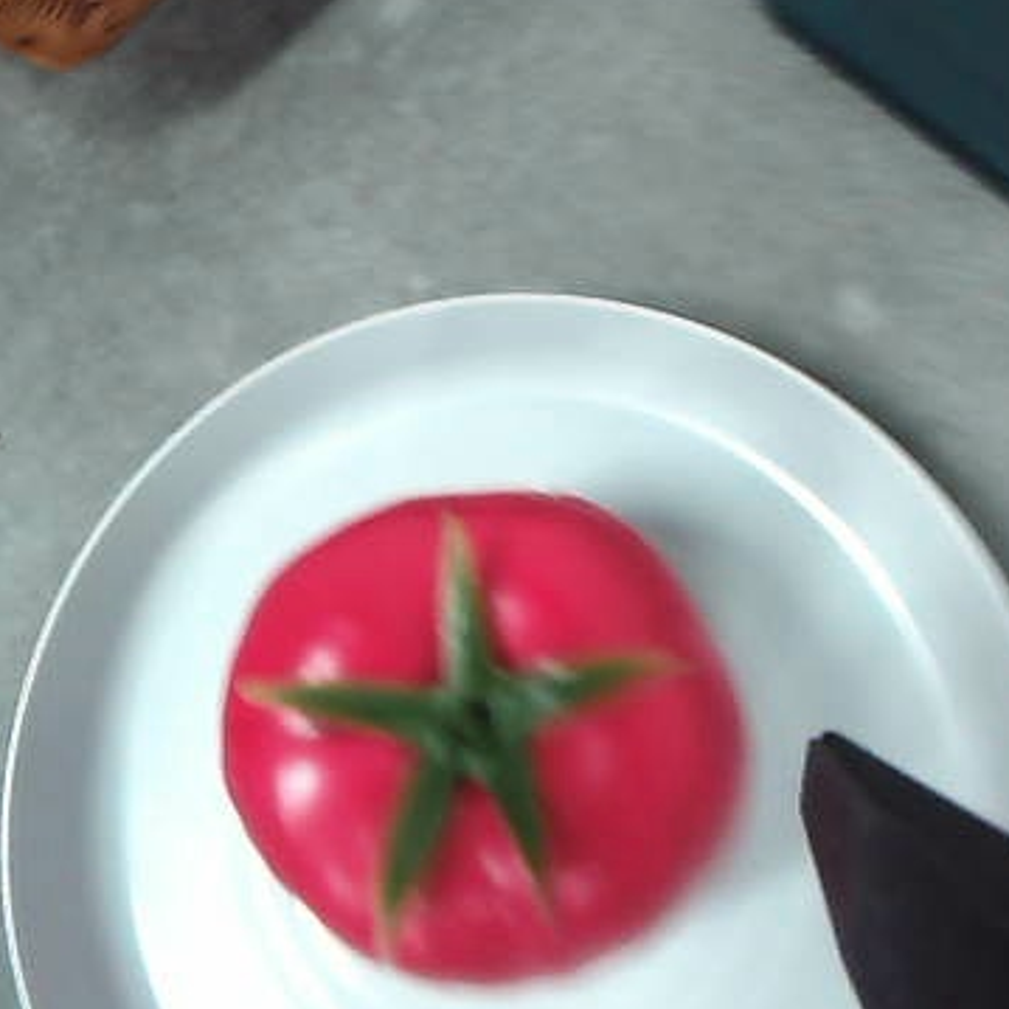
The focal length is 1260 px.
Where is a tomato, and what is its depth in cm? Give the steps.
Pixel: (482, 729)
Opposite edges: (256, 848), (703, 624)
Span in the image = √((703 - 256)² + (848 - 624)²) = 500 px
Real span ≈ 7.3 cm
Distance from the camera = focal length × real span / span in the image = 1260 × 7.3 / 500 = 18.4 cm
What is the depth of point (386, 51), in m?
0.287
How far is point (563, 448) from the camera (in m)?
0.245
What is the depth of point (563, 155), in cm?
26.8
